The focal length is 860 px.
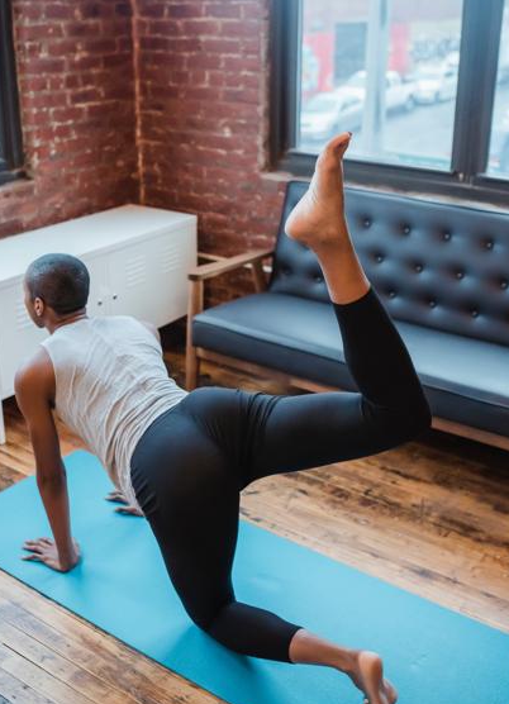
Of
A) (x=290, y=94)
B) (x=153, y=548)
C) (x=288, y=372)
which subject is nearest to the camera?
(x=153, y=548)

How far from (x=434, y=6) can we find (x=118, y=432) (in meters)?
2.38

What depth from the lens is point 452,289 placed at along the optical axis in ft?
11.6

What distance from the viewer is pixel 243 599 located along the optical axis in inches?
99.8

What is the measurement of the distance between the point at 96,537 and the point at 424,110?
89.0 inches

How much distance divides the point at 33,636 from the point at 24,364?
0.77m

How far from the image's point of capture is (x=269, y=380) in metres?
4.01

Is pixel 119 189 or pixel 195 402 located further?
pixel 119 189

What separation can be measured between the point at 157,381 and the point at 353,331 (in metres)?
0.73

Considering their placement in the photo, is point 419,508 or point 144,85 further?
point 144,85

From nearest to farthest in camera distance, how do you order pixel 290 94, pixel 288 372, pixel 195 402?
1. pixel 195 402
2. pixel 288 372
3. pixel 290 94

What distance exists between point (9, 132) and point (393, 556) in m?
2.52

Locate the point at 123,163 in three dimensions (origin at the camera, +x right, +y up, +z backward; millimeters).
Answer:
(-677, 972, -4436)

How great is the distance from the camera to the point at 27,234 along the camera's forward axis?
3927mm

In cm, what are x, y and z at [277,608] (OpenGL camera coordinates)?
(7, -74, -250)

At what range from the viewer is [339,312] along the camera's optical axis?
1712 mm

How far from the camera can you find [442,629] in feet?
7.97

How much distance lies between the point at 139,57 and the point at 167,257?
1.07 metres

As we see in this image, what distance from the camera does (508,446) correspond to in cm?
298

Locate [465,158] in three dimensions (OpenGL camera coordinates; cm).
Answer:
(90, 82, -363)

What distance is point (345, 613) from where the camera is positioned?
2.49 metres

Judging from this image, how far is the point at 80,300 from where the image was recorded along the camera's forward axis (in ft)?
7.62

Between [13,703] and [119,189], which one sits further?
[119,189]
